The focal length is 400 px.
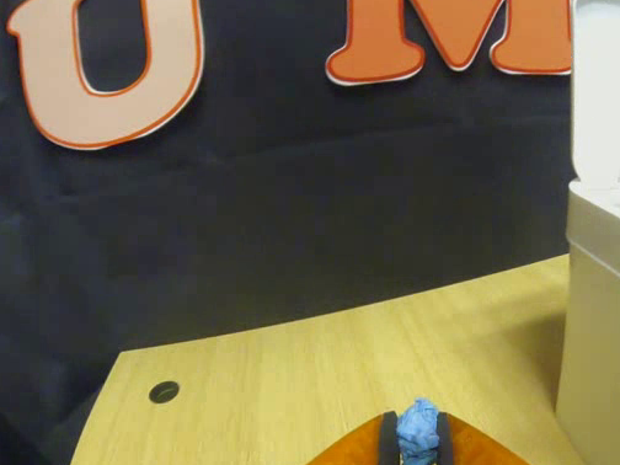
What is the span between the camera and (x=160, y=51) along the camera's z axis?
1.262 ft

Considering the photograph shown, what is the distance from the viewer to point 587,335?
0.792 feet

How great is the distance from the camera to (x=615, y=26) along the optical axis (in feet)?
0.619

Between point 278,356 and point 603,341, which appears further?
point 278,356

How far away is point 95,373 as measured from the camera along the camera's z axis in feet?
1.859

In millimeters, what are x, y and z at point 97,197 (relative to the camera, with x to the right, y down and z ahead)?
(-281, -54, 461)

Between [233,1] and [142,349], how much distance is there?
1.841 feet

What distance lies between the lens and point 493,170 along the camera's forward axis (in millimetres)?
480

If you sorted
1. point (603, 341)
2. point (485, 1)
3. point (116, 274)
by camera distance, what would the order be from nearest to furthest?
point (603, 341)
point (485, 1)
point (116, 274)

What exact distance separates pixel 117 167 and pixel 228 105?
0.163 meters

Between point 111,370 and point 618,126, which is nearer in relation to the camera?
point 618,126

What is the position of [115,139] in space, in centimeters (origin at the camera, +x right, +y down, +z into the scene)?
(-24.3, -12.6, 42.8)

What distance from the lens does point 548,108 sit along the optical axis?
43.7 centimetres

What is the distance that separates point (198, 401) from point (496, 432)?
0.366 meters

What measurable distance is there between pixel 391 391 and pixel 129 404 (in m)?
0.371

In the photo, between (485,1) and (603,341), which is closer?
(603,341)

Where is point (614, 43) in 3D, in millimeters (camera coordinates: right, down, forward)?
(211, -170, 196)

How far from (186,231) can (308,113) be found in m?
0.221

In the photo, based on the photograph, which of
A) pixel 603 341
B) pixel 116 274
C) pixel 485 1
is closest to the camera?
pixel 603 341

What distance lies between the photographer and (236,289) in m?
0.535

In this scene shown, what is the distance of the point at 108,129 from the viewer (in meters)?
0.420

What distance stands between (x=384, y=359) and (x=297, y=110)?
36.0 cm

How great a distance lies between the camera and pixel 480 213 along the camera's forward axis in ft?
1.668
